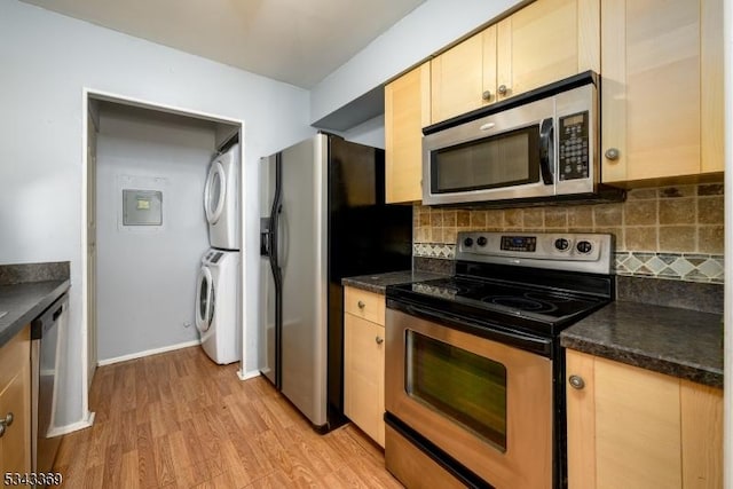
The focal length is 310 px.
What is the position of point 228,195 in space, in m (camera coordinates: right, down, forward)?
(-1.19, -0.42, 2.67)

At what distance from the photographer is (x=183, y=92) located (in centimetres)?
217

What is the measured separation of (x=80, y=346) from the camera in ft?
5.99

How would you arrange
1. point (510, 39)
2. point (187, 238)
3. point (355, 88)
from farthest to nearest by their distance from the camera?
point (187, 238)
point (355, 88)
point (510, 39)

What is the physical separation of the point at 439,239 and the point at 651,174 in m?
1.13

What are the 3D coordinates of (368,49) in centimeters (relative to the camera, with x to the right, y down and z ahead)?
(1, -131, 208)

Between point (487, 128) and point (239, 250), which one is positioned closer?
point (487, 128)

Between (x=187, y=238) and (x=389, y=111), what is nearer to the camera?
(x=389, y=111)

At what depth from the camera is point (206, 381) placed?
2418 mm

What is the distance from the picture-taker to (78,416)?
5.98 feet

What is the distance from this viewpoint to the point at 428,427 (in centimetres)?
128

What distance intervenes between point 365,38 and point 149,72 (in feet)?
4.73

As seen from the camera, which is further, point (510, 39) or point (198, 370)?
point (198, 370)

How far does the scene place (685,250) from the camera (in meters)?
1.10

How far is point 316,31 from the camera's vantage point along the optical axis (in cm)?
195

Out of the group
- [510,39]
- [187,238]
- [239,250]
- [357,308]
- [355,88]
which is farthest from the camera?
[187,238]

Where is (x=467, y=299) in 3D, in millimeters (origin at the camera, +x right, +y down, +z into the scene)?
(393, 213, 1201)

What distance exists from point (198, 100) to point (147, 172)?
114cm

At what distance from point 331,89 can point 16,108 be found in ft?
6.11

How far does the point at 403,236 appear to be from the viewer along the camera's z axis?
2.15 meters

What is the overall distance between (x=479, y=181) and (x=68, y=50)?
2.41 metres

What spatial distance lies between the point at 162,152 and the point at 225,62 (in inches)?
47.3

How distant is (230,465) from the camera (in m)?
1.56
